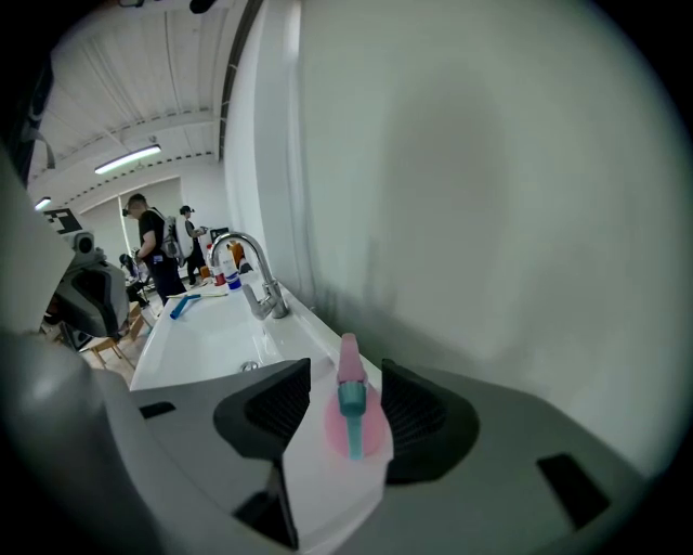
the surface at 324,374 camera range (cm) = 30.7
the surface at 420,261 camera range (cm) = 34.8
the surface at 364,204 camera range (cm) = 42.3
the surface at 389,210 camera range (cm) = 37.0
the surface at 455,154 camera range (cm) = 21.8
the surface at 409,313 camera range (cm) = 41.4
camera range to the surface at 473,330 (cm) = 28.5
